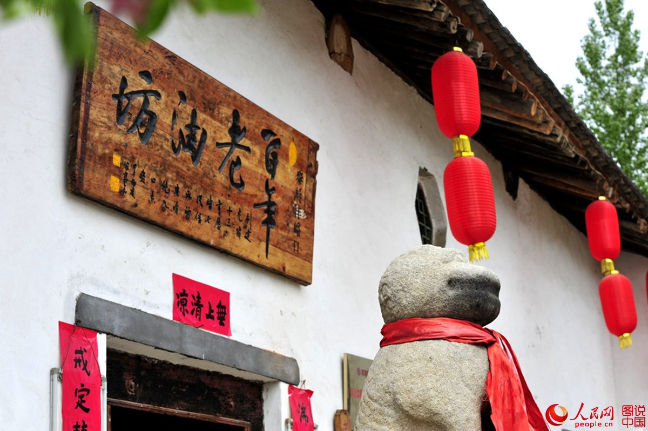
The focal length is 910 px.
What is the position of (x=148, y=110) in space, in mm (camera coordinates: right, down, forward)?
(-892, -530, 4629)

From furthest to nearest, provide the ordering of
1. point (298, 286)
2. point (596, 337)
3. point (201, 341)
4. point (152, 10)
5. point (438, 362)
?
point (596, 337) → point (298, 286) → point (201, 341) → point (438, 362) → point (152, 10)

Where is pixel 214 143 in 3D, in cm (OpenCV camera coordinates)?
(-60, -39, 501)

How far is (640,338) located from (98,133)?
875cm

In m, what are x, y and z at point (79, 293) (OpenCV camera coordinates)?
(-1.12, 0.36, 4.15)

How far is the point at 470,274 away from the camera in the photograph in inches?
158

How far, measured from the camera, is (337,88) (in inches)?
259

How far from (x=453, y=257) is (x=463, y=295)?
0.22 meters

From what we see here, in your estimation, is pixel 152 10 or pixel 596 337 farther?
pixel 596 337

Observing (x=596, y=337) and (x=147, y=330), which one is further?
(x=596, y=337)

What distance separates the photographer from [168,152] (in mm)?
4684

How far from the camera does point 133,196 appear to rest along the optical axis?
4441mm

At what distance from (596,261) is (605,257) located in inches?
103

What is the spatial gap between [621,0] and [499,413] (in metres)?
11.9

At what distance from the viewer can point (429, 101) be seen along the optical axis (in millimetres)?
8070

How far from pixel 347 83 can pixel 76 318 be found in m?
3.28

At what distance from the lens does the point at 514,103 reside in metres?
7.55

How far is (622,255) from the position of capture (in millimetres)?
11688

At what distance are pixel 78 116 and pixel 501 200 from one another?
561 centimetres

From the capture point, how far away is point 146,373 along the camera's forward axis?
15.3 ft

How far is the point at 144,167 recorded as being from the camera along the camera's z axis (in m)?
4.52

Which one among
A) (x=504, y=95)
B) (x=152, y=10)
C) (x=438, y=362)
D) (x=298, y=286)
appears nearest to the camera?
(x=152, y=10)

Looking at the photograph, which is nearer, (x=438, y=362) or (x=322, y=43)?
(x=438, y=362)
